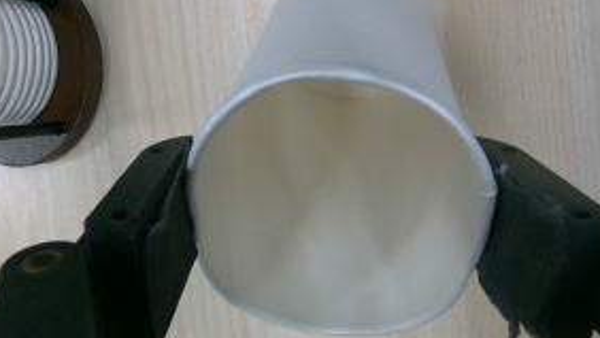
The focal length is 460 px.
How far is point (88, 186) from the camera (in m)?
0.249
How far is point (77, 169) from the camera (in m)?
0.250
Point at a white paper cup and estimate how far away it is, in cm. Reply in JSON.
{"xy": [343, 186], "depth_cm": 12.2}
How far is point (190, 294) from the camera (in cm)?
23.6
